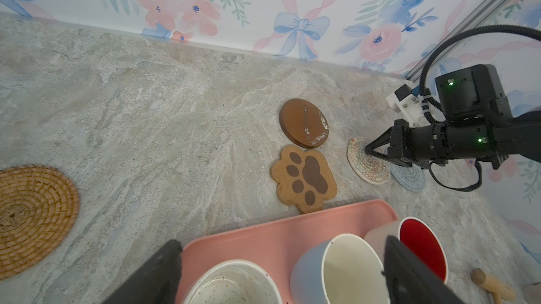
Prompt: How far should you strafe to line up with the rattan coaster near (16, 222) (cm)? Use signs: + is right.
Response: -26.8

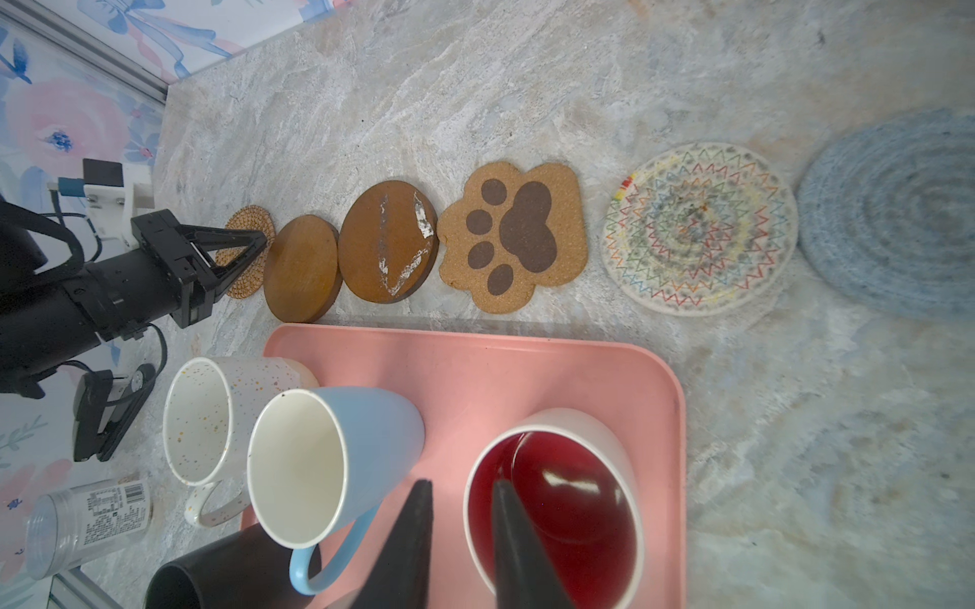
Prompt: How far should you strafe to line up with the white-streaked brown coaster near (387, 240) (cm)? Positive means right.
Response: -7.7

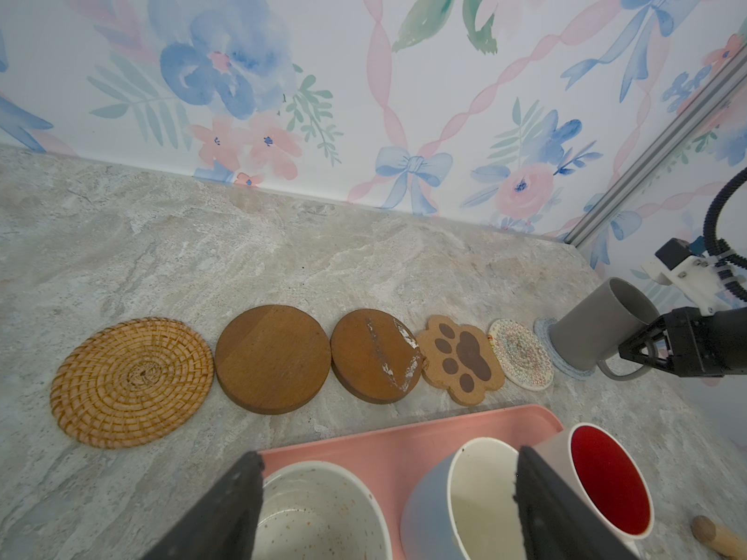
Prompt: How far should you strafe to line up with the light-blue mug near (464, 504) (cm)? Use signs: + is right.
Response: 6.7

